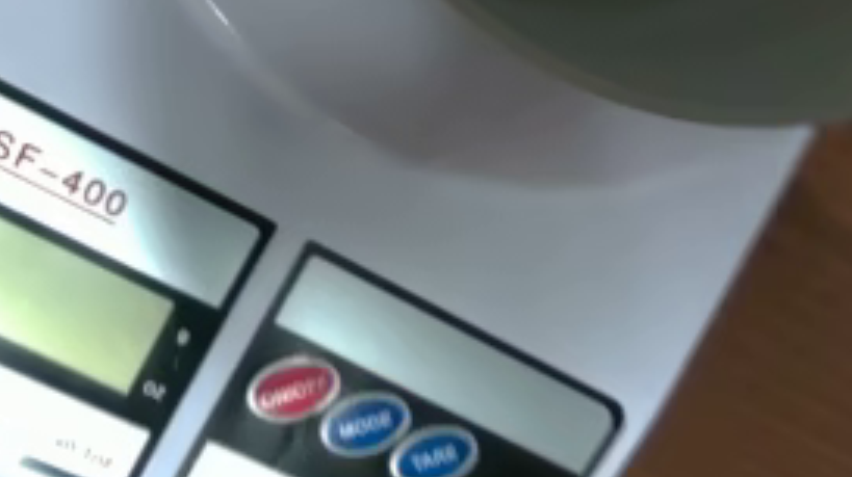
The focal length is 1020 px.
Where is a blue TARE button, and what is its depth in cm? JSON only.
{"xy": [435, 456], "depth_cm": 18.1}
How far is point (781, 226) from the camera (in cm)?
20.6
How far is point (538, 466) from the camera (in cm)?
18.5
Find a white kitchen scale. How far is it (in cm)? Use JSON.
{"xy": [304, 347], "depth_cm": 17.1}
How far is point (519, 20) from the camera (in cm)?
12.7
